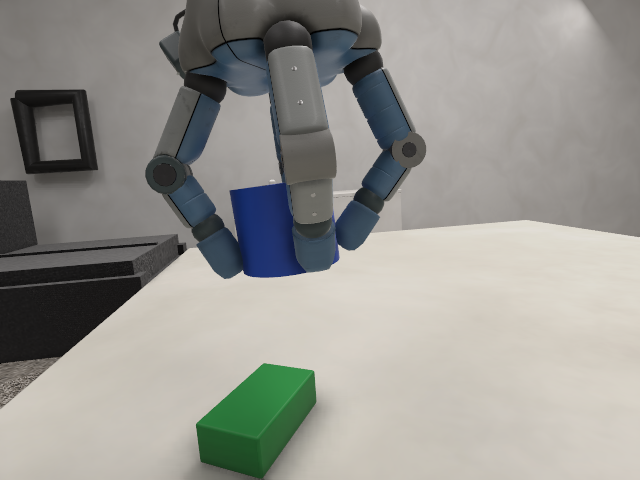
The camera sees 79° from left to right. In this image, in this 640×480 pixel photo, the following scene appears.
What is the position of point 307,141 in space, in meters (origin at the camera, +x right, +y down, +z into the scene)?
(-0.005, -0.039, 0.154)

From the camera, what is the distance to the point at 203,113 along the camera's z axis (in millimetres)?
210

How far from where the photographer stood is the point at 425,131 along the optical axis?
4.085 metres

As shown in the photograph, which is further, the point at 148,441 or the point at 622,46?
the point at 622,46

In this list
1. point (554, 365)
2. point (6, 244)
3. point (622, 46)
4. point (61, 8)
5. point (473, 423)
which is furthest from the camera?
point (622, 46)

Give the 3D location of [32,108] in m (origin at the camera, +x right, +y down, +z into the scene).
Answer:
(-2.581, -1.181, 3.475)

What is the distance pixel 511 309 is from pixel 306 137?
0.458m

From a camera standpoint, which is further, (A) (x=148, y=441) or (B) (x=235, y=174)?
(B) (x=235, y=174)

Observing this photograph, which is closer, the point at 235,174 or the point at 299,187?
the point at 299,187

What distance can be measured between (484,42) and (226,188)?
3068 mm

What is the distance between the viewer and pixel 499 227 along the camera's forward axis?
119.0cm

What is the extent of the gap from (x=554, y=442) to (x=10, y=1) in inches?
190.73

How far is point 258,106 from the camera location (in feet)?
12.565

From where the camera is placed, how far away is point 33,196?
12.100ft

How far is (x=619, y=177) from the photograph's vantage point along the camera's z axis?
4.459m

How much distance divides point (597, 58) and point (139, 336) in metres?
5.361

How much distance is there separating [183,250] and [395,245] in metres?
2.794

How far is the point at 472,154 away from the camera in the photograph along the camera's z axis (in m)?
4.189

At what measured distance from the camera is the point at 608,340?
0.405 m

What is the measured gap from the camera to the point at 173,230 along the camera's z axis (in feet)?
12.805

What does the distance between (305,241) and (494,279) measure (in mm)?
556

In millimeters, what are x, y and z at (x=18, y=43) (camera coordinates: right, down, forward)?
(-2713, -1768, 3483)

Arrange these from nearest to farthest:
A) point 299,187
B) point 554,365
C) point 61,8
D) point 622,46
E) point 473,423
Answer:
point 299,187 → point 473,423 → point 554,365 → point 61,8 → point 622,46
